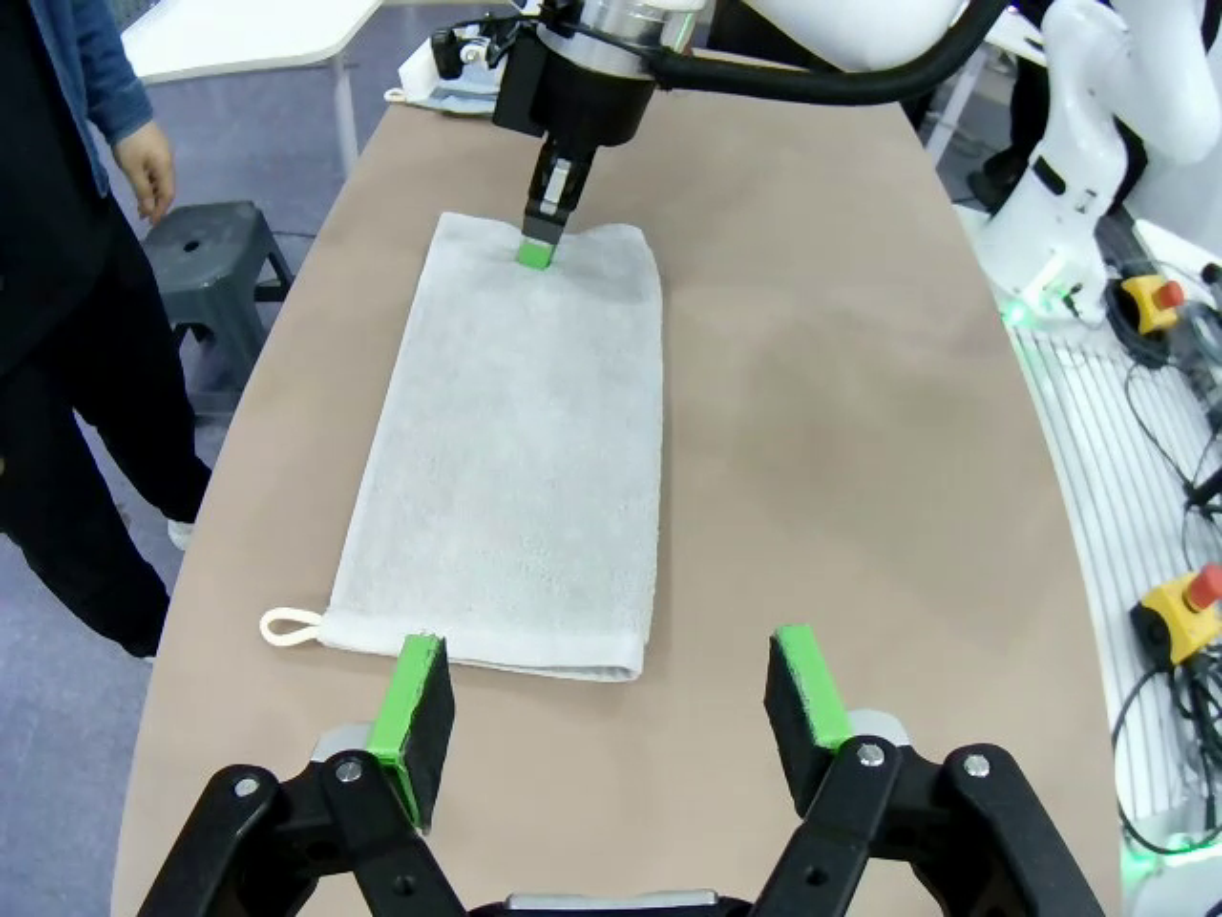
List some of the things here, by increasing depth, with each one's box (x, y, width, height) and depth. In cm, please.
- white towel: [307, 214, 356, 466]; 39.9 cm
- white table: [991, 220, 231, 697]; 64.1 cm
- white table: [122, 0, 258, 174]; 73.3 cm
- gray plastic stool: [143, 203, 151, 213]; 112.8 cm
- white table: [926, 8, 120, 156]; 142.3 cm

